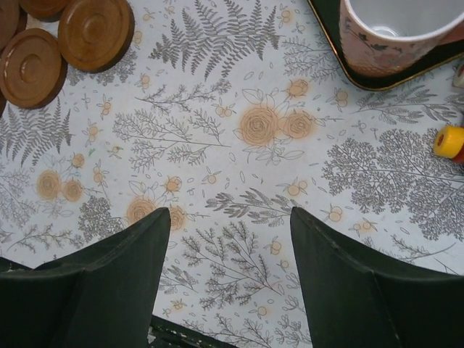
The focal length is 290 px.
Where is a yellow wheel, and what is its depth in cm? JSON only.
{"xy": [448, 144], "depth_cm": 23.7}
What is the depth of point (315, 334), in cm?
10.6
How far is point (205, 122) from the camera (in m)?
0.321
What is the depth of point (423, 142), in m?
0.263
